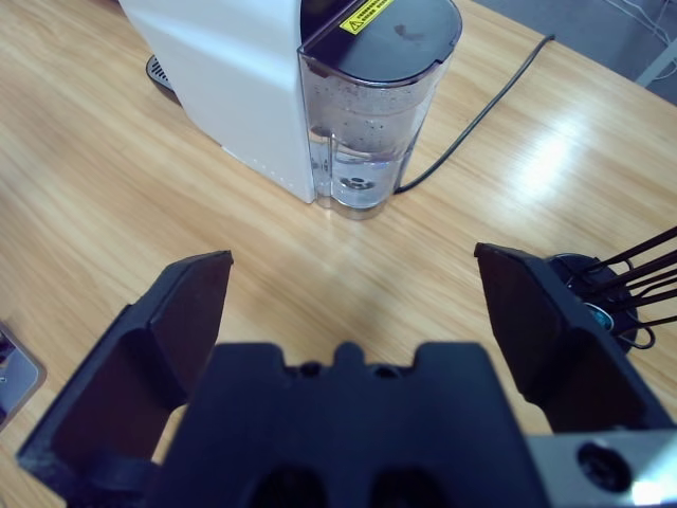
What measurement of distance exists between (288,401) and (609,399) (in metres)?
0.064

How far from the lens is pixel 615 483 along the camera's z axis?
0.044 m

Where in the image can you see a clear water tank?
[370, 127]

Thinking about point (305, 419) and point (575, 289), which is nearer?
point (305, 419)

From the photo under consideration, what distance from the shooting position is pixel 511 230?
335 mm

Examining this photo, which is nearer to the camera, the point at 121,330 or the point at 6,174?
the point at 121,330

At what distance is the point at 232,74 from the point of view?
22.8cm

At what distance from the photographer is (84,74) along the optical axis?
0.387 m

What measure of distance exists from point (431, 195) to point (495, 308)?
26.3 cm

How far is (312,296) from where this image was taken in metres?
0.302

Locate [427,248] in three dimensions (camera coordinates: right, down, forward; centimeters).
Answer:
(8.3, -2.2, 32.4)

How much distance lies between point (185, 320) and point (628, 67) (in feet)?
7.495

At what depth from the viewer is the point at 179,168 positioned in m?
0.344

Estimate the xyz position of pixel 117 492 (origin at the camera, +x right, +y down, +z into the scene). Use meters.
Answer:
(-0.037, 0.036, 0.050)

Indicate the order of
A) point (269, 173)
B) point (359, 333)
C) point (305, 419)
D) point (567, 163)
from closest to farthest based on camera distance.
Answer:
point (305, 419) < point (359, 333) < point (269, 173) < point (567, 163)

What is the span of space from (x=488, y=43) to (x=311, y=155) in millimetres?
352

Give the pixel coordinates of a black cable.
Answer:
[489, 108]

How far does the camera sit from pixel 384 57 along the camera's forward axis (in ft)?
0.588

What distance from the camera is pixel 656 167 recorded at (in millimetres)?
370
